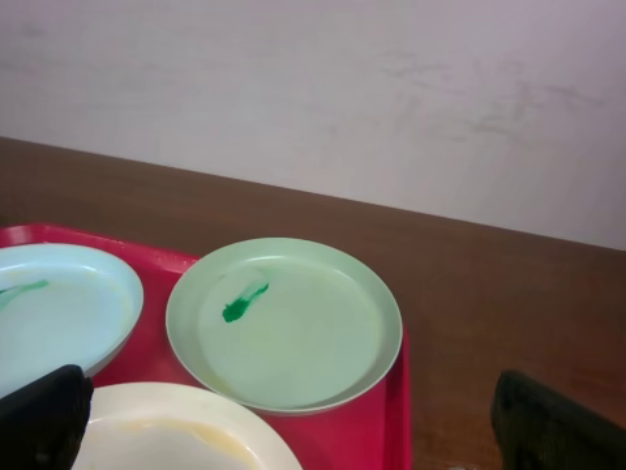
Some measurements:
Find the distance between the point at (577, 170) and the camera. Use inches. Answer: Maybe 22.3 inches.
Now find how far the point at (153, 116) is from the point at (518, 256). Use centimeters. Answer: roughly 54.8 centimeters
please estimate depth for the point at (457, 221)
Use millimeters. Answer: The depth is 616 millimeters.
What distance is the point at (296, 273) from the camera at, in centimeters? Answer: The point at (296, 273) sits about 40.6 centimeters away.
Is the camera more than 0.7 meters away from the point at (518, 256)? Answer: No.
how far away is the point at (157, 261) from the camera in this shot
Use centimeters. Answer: 41.3 centimeters or so.
